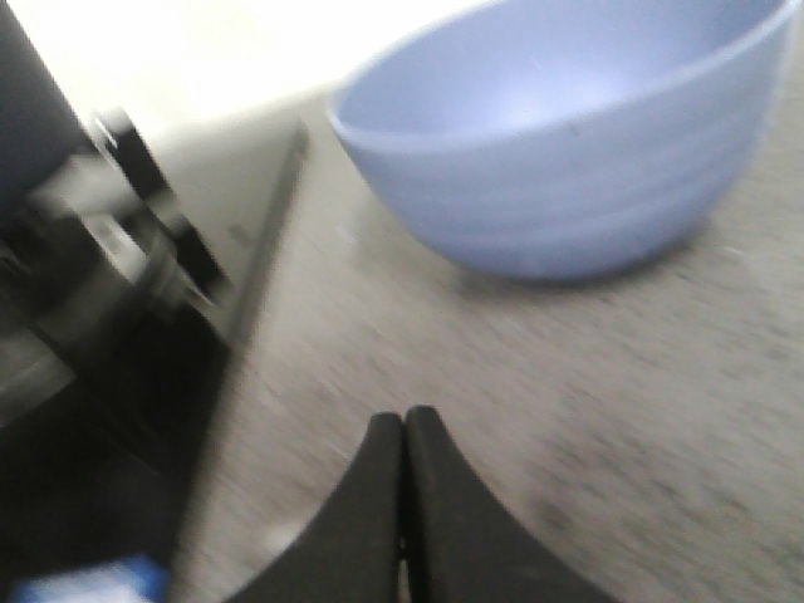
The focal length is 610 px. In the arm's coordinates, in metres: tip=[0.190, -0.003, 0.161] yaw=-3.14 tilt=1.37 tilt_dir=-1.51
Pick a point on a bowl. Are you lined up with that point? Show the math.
Bowl: pixel (545, 138)
Spot straight below the gripper: (472, 590)
Error right in the image ≈ 0.045 m
Error up in the image ≈ 0.062 m
Image right, in the arm's axes = (cos(yaw), sin(yaw)) = (cos(-3.14), sin(-3.14)) = (-1.000, -0.002)
Image up, in the arm's axes = (-sin(yaw), cos(yaw)) = (0.002, -1.000)
Move = error right × image right + error up × image up = 0.045 × (-1.000, -0.002) + 0.062 × (0.002, -1.000) = (-0.045, -0.062) m
Target = tip + move = (0.190, -0.003) + (-0.045, -0.062) = (0.145, -0.065) m
Distance to move = √((-0.045)² + (-0.062)²) = 0.077 m
Lined up (within 0.02 m)? 0.077 ≥ 0.02, so no
